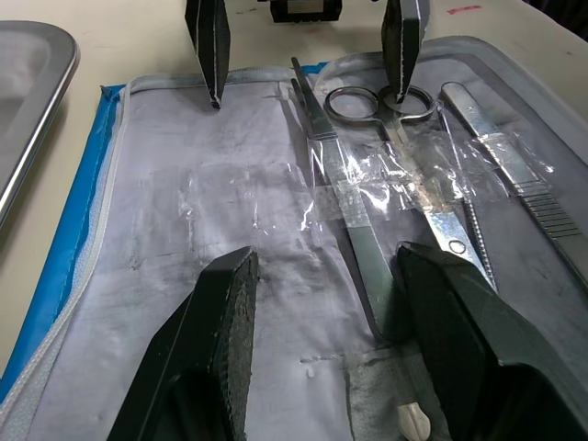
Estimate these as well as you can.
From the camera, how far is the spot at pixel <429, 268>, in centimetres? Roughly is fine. 8 centimetres.
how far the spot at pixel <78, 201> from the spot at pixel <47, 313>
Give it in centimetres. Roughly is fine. 4 centimetres.
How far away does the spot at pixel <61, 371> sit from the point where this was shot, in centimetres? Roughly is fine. 8 centimetres.
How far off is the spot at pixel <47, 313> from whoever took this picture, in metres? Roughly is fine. 0.09 metres.
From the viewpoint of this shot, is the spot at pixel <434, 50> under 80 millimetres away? No.
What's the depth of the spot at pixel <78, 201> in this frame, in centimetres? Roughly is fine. 12 centimetres.
